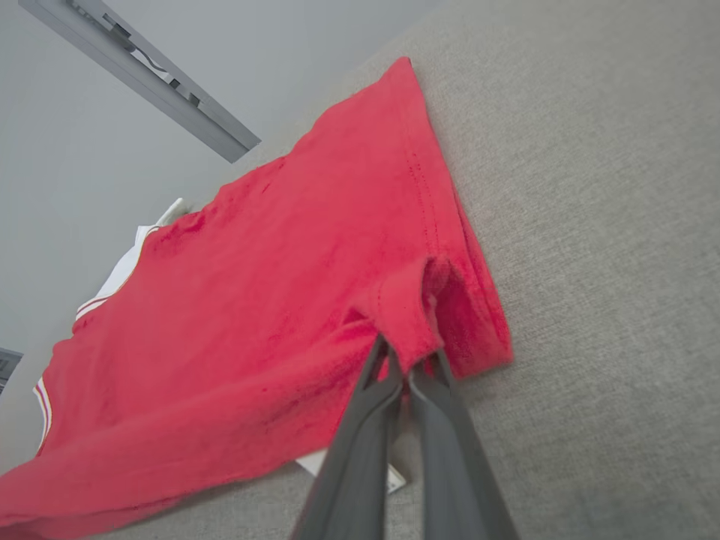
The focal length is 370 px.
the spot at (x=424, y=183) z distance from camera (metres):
0.182
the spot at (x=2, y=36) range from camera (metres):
0.541
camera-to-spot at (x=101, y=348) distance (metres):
0.316
